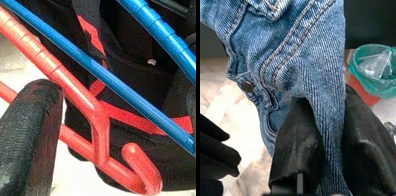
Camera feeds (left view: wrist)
does pixel (31, 0) sit closer to the lens than pixel (18, 144) does
a. Yes b. No
b

does pixel (84, 110) sit closer to the lens than pixel (64, 190) does
a. No b. Yes
b

does pixel (118, 170) sit closer to the lens than pixel (74, 193) does
a. No b. Yes
b

